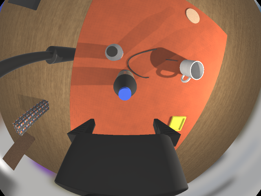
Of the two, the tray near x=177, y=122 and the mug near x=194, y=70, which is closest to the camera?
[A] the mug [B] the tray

[A]

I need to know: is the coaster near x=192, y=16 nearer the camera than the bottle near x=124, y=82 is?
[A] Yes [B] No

[B]

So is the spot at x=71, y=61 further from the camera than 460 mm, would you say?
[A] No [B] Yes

[B]

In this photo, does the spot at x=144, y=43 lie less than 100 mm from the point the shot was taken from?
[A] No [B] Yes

[A]

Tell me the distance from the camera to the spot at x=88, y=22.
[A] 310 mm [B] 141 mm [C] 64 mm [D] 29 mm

[A]

